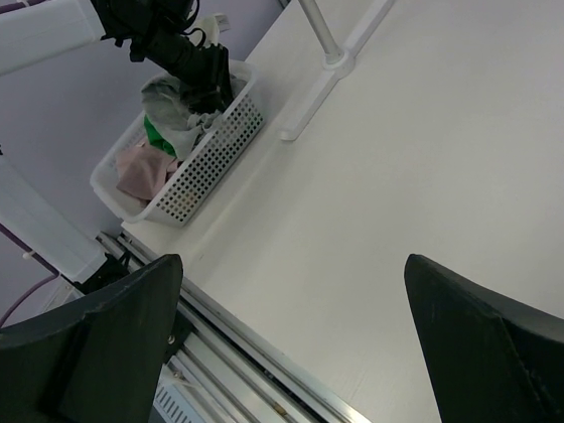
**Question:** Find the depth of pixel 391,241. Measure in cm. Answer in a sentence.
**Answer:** Pixel 391,241 is at a depth of 50.5 centimeters.

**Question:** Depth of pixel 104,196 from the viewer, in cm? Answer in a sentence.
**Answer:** From where the picture was taken, pixel 104,196 is about 75.7 centimeters away.

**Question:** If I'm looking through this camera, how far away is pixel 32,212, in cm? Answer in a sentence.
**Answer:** The camera is separated from pixel 32,212 by 48.7 centimeters.

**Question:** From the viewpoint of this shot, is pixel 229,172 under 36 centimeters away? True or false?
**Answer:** false

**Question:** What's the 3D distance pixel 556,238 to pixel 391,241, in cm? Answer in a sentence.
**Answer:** From pixel 556,238 to pixel 391,241 it is 18.1 centimeters.

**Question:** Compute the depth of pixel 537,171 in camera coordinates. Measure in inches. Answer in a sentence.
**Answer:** Relative to the camera, pixel 537,171 sits at a depth of 17.7 inches.

